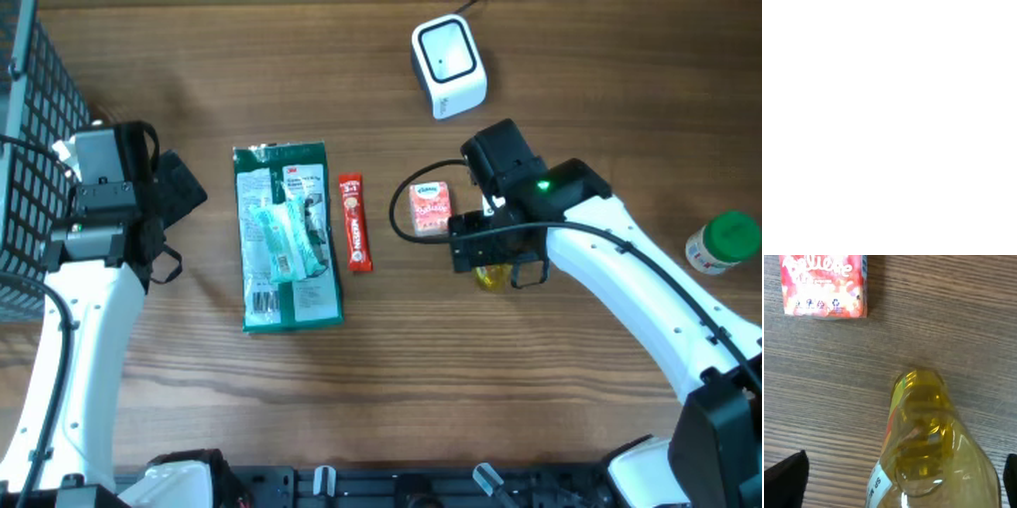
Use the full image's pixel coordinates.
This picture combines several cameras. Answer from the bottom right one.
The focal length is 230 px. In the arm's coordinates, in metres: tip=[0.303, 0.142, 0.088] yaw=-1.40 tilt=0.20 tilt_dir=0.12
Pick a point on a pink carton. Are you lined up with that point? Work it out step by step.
Pink carton: pixel (824, 287)
Spot straight below the gripper: (905, 395)
Gap right in the image ≈ -0.052 m
Gap up in the image ≈ 0.082 m
Image right, in the arm's axes = (cos(yaw), sin(yaw)) = (cos(-1.40), sin(-1.40)) = (0.170, -0.985)
Image up, in the arm's axes = (-sin(yaw), cos(yaw)) = (0.985, 0.170)
Move = gap right × image right + gap up × image up = -0.052 × (0.170, -0.985) + 0.082 × (0.985, 0.170) = (0.072, 0.065) m
New position = tip + move = (0.303, 0.142) + (0.072, 0.065) = (0.375, 0.207) m
Distance to move = √(0.072² + 0.065²) = 0.097 m
Lined up (within 0.02 m)? 0.097 ≥ 0.02, so no
